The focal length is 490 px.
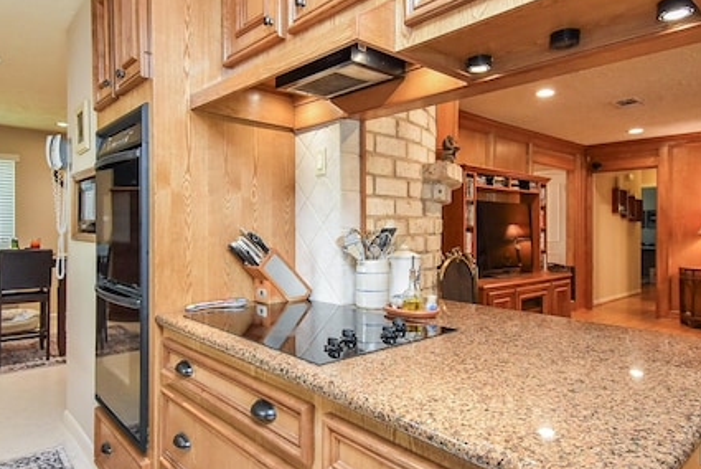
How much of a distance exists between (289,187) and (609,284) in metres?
7.54

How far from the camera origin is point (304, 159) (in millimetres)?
2091

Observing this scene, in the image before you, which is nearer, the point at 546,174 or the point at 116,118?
the point at 116,118

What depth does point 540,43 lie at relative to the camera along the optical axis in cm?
118

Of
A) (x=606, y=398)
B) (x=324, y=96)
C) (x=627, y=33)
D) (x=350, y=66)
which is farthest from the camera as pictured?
(x=324, y=96)

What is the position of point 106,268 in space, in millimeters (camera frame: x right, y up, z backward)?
(-1078, -148, -2128)

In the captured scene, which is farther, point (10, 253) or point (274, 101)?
point (10, 253)

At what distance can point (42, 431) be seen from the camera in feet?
9.45

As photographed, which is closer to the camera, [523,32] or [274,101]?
[523,32]

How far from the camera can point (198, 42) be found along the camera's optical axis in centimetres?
184

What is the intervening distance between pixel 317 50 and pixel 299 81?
0.29 meters

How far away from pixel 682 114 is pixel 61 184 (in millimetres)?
5904

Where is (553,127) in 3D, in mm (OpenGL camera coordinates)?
(2469, 1301, -5990)

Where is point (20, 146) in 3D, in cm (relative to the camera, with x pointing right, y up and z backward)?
(-405, 109, -590)

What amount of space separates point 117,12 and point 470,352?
76.0 inches

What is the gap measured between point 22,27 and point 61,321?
2735mm

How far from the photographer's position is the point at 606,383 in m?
0.96

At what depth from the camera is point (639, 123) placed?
5.70m

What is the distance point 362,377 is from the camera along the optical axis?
3.30 feet

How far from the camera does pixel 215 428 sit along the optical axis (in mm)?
1385

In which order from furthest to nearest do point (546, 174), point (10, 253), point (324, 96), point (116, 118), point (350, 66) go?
point (546, 174), point (10, 253), point (116, 118), point (324, 96), point (350, 66)

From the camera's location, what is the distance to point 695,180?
644cm

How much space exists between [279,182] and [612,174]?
7.57 metres
